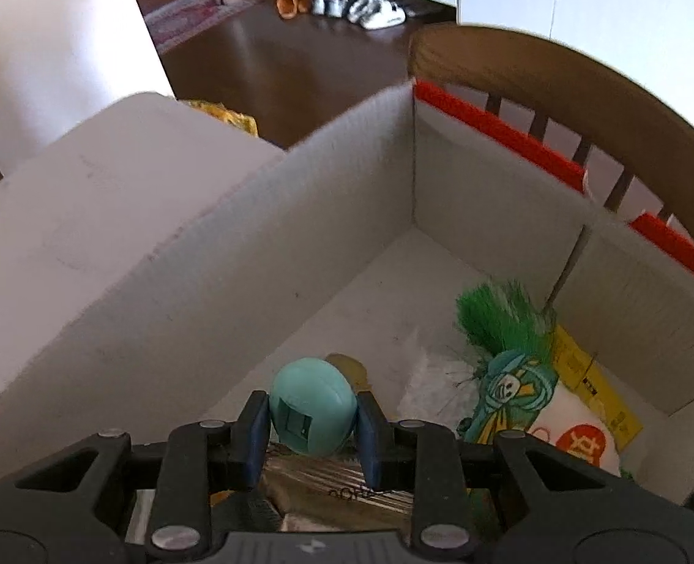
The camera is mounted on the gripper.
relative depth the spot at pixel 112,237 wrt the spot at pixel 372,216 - 0.065 m
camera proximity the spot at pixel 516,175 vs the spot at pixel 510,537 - The spot at pixel 510,537
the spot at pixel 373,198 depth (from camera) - 0.229 m
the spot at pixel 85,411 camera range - 0.158 m
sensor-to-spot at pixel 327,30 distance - 1.933 m
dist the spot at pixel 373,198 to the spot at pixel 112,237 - 0.200 m
